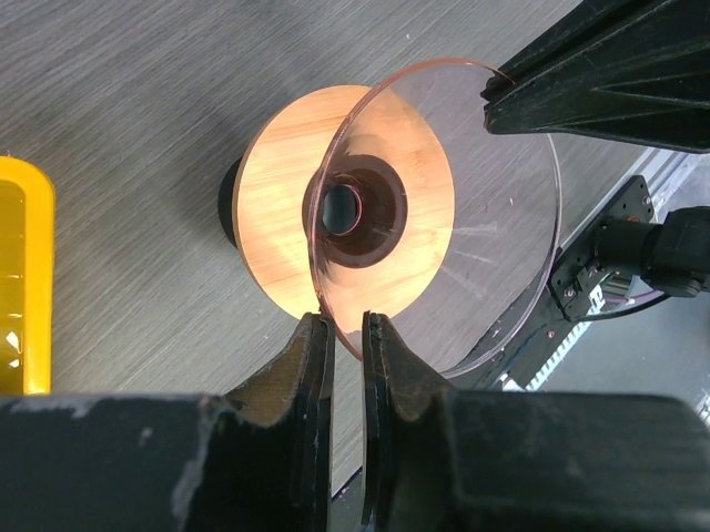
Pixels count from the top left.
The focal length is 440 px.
Prompt: Which sits in front relative to the camera, pixel (588, 403) or pixel (550, 174)?
Response: Pixel (588, 403), I think.

Prompt: I'm checking: pixel (581, 244) further than 40 centimeters from the camera? Yes or no?
Response: Yes

Prompt: Tell me the distance between the camera and pixel (381, 181). Give it in cm. Round it.
Response: Around 22 centimeters.

Prompt: Please report the distance between the lens and pixel (465, 288). Give it in cm. Round it.
Response: Close to 21 centimeters.

Prompt: what is distance between pixel (550, 174) and pixel (581, 244)
Give it in cm. Round it.
Response: That's roughly 38 centimeters.

Prompt: How distant is pixel (381, 181) from pixel (478, 343) in cm? Round it.
Response: About 9 centimeters.

Prompt: distance pixel (588, 403) and pixel (465, 288)
Give it in cm. Round it.
Response: I get 18 centimeters.

